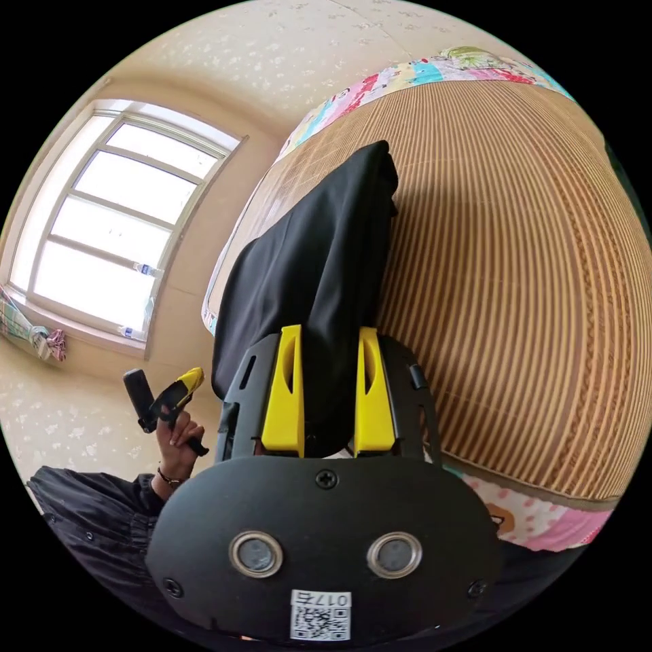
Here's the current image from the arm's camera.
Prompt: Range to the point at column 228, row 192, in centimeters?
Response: About 105.6 centimeters

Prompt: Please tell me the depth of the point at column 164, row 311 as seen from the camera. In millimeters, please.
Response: About 1015 millimeters

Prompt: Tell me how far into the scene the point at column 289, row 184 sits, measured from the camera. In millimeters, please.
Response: About 450 millimeters

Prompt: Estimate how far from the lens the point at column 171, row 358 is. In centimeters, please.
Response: About 110.2 centimeters

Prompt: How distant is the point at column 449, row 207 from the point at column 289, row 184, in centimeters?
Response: About 51.4 centimeters

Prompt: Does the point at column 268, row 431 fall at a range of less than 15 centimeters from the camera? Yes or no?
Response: Yes

